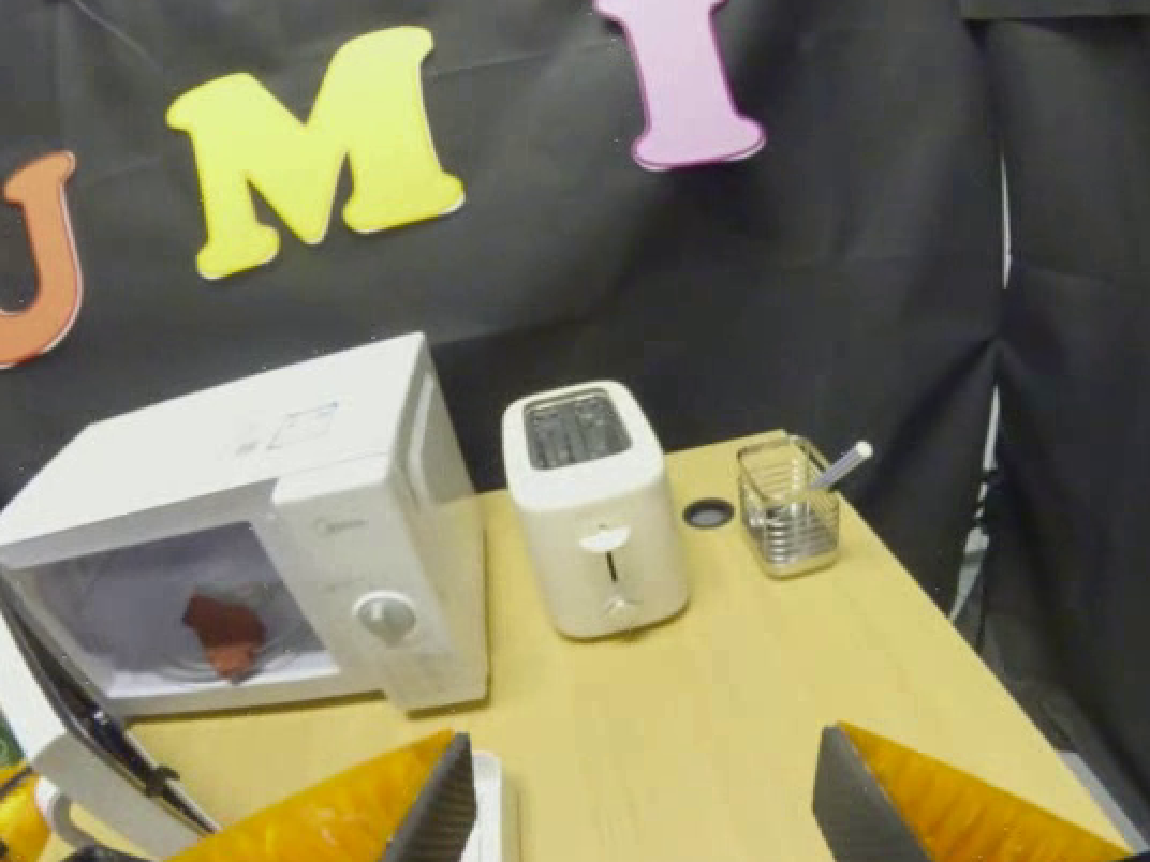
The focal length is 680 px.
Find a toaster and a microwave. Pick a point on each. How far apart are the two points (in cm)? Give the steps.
Toaster: pixel (588, 504), depth: about 51.4 cm
Microwave: pixel (267, 515), depth: about 42.7 cm
Gap across the image: about 22.0 cm
Depth gap = 51.4 - 42.7 = 8.7 cm
Straight-line distance = sqrt(gap across the image^2 + depth gap^2) = sqrt(22.0^2 + 8.7^2) = 23.7 cm
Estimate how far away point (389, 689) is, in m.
0.497
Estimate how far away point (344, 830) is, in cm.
9.7
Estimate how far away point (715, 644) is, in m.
0.558
